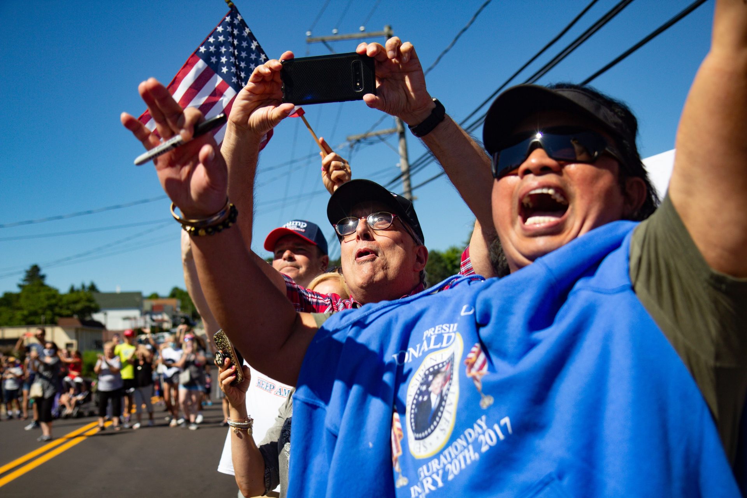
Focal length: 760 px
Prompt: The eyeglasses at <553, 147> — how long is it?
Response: 151 mm

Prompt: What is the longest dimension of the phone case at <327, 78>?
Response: 162 mm

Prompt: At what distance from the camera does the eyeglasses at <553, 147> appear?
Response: 1002 mm

